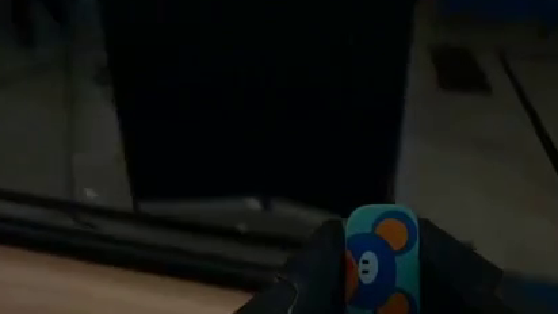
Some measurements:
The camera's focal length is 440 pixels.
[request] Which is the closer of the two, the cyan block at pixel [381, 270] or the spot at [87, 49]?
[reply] the cyan block at pixel [381, 270]
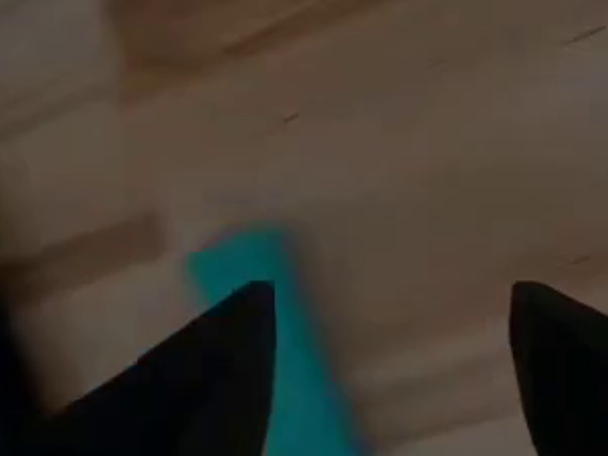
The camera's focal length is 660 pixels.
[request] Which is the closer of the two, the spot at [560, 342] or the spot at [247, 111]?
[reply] the spot at [560, 342]
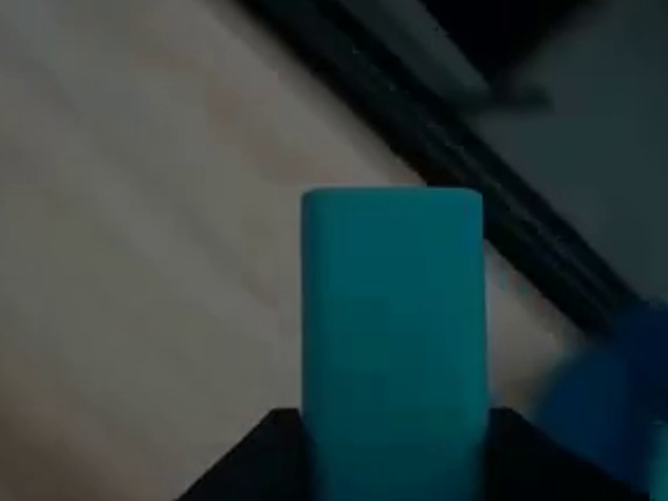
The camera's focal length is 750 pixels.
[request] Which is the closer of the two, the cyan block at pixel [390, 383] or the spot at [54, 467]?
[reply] the cyan block at pixel [390, 383]
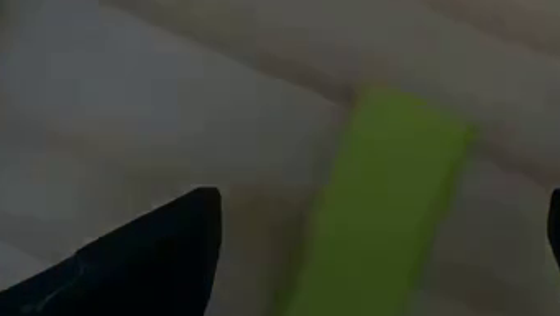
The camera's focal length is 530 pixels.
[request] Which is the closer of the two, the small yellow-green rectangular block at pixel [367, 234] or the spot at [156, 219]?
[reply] the spot at [156, 219]
